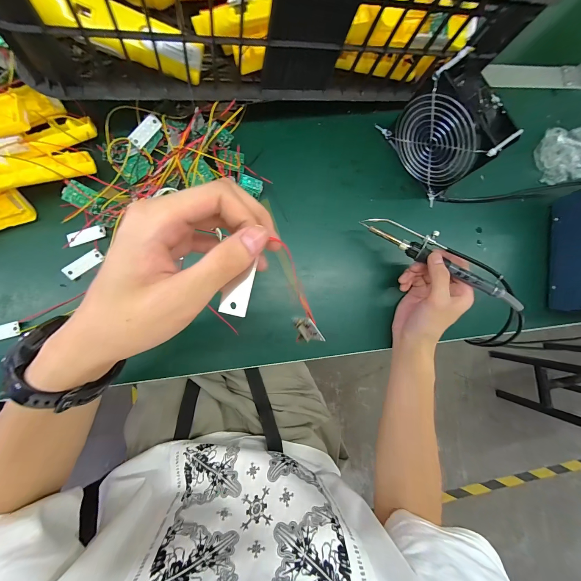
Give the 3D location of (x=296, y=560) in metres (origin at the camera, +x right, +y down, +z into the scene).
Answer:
(0.006, 0.268, 0.262)

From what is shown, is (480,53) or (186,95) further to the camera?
(480,53)

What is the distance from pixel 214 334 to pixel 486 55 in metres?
0.515

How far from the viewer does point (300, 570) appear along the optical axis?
0.255 m

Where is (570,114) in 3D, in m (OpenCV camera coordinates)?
(0.478, -0.301, 0.451)

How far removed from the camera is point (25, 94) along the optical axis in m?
0.319

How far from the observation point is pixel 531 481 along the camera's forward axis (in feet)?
4.050

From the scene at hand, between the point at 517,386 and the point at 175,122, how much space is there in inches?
58.34

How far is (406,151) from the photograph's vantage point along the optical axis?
37.4cm

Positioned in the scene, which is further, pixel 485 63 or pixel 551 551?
pixel 551 551

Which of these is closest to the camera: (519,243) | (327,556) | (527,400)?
(327,556)

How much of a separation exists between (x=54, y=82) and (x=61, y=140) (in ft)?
0.205

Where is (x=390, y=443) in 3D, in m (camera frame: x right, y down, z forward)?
(0.138, 0.211, 0.363)

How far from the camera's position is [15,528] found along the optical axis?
20.6 centimetres

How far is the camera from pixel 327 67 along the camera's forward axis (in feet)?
1.054

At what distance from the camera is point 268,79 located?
0.316 meters

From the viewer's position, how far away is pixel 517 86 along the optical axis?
472mm

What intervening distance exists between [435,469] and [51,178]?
0.586 metres

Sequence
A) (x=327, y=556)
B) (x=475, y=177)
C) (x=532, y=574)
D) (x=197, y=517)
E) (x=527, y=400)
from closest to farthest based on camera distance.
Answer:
(x=327, y=556), (x=197, y=517), (x=475, y=177), (x=527, y=400), (x=532, y=574)

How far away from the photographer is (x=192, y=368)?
0.319 m

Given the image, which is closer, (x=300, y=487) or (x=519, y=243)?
(x=300, y=487)

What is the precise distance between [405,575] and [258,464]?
0.602ft

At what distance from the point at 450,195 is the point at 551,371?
1195 mm
